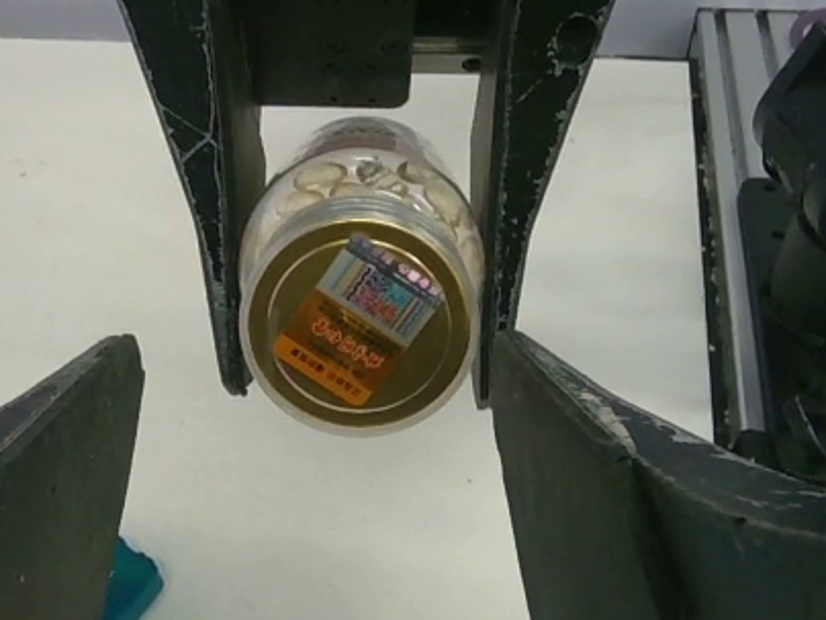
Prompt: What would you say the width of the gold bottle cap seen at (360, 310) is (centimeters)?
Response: 3.8

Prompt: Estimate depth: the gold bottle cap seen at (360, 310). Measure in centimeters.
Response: 12.8

